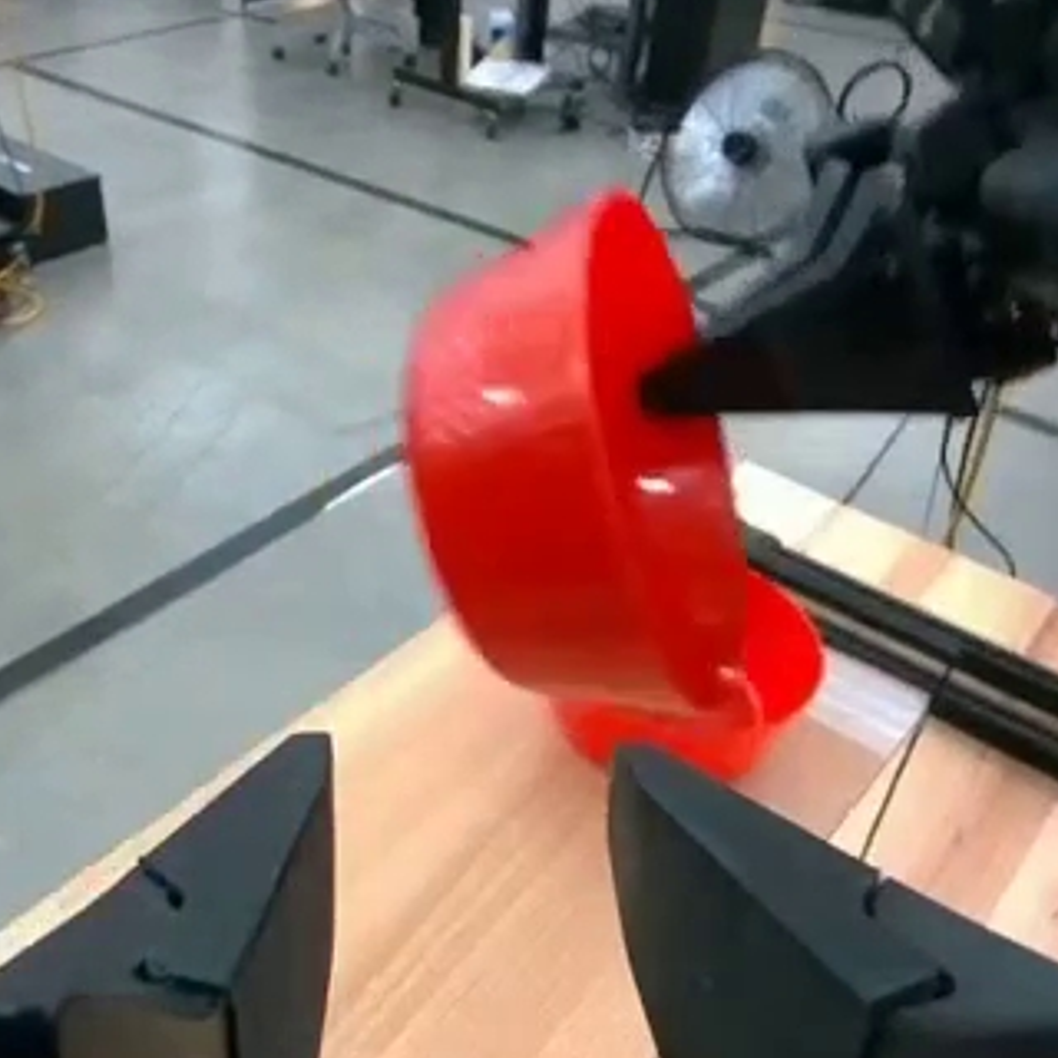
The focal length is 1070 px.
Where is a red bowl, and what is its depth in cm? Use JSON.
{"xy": [570, 487], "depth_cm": 22.6}
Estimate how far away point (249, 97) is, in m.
4.616
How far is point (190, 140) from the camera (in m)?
4.178
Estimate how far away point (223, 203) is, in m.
3.704
